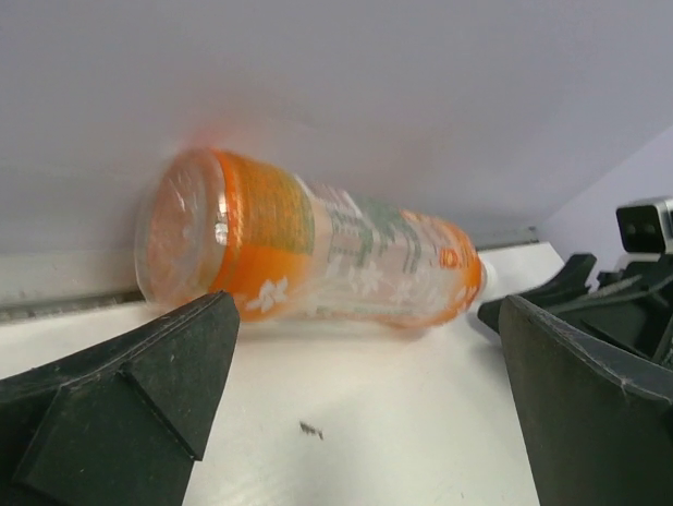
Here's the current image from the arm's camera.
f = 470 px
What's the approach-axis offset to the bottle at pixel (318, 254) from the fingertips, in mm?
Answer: Around 31 millimeters
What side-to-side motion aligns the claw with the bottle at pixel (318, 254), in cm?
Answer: 1.9 centimeters to the left
